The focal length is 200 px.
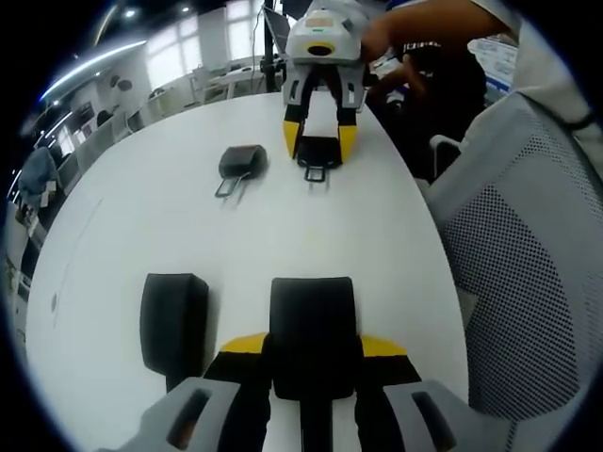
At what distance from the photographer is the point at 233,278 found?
149 millimetres

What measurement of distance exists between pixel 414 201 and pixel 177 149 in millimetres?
396

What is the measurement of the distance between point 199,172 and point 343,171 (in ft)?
0.630

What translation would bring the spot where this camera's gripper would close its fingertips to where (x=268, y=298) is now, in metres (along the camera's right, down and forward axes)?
(-0.034, -0.016, 0.025)

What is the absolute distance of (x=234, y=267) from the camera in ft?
0.506

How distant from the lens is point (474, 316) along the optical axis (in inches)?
5.26

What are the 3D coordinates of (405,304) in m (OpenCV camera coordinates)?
(0.073, 0.049, 0.135)

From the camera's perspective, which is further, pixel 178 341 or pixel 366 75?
pixel 366 75

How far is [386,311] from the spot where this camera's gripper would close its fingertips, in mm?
56

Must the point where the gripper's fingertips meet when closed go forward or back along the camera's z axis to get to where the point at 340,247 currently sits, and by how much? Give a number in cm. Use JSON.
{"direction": "forward", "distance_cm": 5.0}

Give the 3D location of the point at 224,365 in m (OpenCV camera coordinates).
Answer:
(-0.038, 0.056, 0.070)

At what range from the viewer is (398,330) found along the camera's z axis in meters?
0.124

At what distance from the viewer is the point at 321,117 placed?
0.329 m

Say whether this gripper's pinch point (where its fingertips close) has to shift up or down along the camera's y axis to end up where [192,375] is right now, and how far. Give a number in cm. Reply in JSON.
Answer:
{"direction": "down", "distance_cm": 3.0}

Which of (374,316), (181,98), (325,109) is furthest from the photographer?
(181,98)

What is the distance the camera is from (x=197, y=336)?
0.110m

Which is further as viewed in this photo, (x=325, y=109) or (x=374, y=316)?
(x=325, y=109)

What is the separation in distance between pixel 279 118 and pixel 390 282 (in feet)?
1.134

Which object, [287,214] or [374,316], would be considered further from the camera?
[287,214]

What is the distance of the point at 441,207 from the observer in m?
0.193

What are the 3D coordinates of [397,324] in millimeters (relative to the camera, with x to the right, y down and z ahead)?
(64, 62, 127)

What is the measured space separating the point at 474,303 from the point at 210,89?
2.804 metres

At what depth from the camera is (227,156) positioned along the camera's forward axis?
0.207 m

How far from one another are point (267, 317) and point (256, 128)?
31.1 centimetres

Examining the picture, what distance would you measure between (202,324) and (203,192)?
6.10 inches

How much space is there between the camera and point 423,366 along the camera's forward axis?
10.6cm

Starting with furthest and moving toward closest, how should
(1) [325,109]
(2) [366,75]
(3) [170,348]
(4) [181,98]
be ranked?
(4) [181,98] > (1) [325,109] > (2) [366,75] > (3) [170,348]
